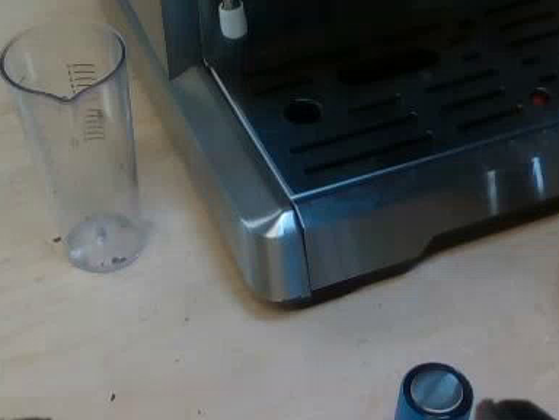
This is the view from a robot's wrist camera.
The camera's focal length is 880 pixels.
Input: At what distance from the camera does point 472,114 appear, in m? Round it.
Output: 0.44 metres
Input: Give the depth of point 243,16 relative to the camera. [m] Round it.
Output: 0.44 metres
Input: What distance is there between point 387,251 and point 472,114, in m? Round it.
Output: 0.08 metres
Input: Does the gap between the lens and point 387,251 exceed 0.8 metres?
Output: No
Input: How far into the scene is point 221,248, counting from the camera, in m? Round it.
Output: 0.45 metres
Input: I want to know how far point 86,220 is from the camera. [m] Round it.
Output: 0.42 metres
